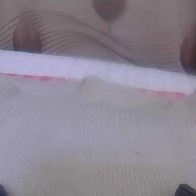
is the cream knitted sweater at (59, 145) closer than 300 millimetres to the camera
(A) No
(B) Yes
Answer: B
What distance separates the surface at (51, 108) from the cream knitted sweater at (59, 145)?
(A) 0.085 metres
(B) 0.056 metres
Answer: B
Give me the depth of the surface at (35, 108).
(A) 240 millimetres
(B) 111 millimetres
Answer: A
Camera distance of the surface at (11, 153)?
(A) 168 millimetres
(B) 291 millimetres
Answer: A
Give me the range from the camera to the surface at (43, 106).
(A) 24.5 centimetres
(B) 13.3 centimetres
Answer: A
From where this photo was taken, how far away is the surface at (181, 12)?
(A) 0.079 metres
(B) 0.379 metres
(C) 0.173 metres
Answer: B
